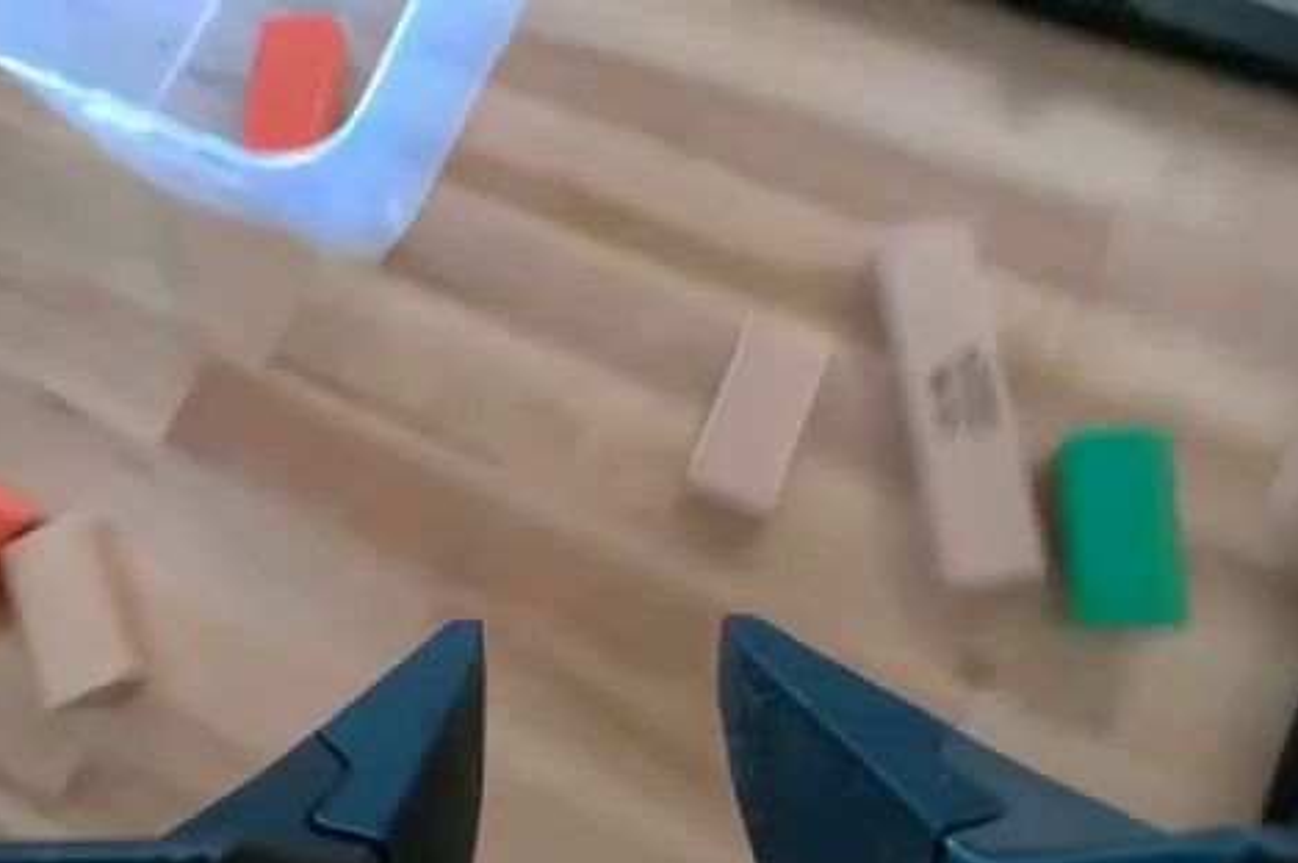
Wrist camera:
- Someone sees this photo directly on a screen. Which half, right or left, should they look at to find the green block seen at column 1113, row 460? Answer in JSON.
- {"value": "right"}
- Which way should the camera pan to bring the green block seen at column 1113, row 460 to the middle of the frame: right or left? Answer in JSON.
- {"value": "right"}
